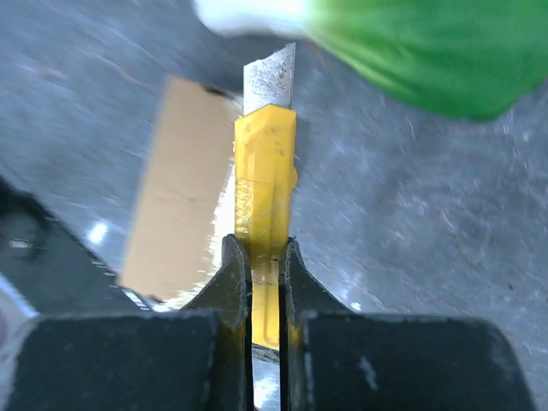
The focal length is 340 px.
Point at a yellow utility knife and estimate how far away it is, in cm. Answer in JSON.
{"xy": [265, 132], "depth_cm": 12.3}
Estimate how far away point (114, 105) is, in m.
0.332
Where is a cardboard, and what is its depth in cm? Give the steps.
Pixel: (168, 253)
Endpoints: (162, 300), (211, 94)
Apparent span = sqrt((211 - 162)**2 + (300 - 94)**2) = 212 px
True span ~ 17.0 cm
Depth = focal length * true span / apparent span = 340 * 17.0 / 212 = 27.3 cm
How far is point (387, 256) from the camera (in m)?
0.272
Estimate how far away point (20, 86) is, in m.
0.365
